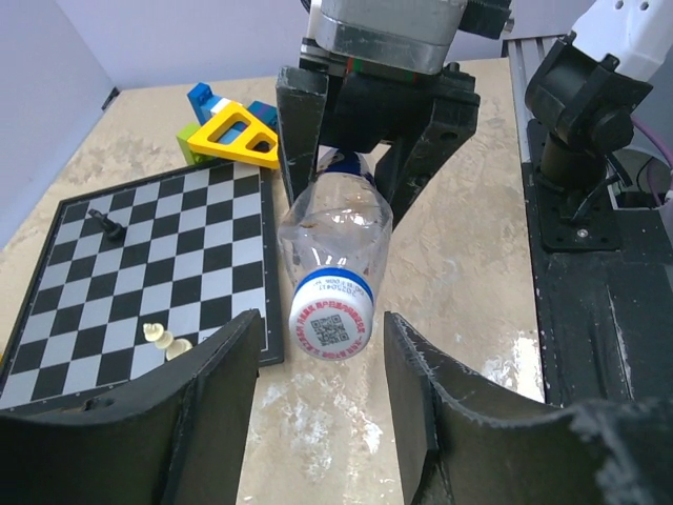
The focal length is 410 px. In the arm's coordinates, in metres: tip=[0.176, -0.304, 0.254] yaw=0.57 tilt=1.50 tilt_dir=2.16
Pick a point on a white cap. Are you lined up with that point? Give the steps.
White cap: at (332, 302)
Spot straight below the gripper: (320, 323)
Gap right in the picture ≈ 0.009 m
Gap up in the picture ≈ 0.000 m
Picture right, in the arm's axes = (cos(yaw), sin(yaw)) = (cos(0.57), sin(0.57)) = (0.842, 0.540)
Picture up, in the arm's axes = (-sin(yaw), cos(yaw)) = (-0.540, 0.842)
Move = gap right * picture right + gap up * picture up = 0.009 * (0.842, 0.540) + 0.000 * (-0.540, 0.842) = (0.008, 0.005) m
Target = tip + move = (0.176, -0.304) + (0.008, 0.005) = (0.184, -0.299) m
Length of the move = sqrt(0.008^2 + 0.005^2) = 0.009 m
Lined up (within 0.02 m)? 0.009 < 0.02, so yes
